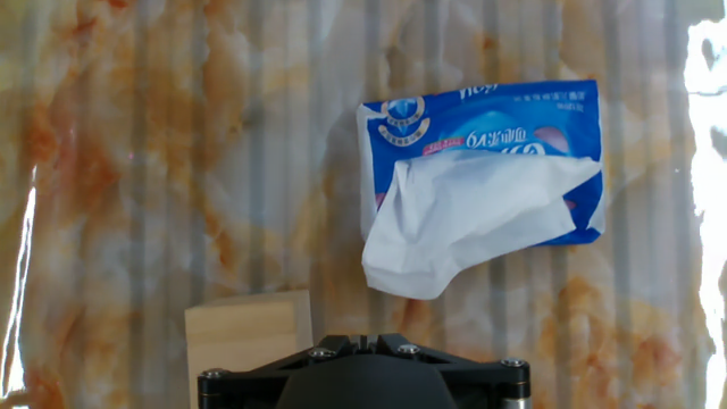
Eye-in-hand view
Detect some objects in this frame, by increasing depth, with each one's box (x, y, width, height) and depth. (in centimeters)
1. light wooden block: [185, 291, 127, 118]; 28.4 cm
2. blue tissue pack: [357, 81, 248, 163]; 29.3 cm

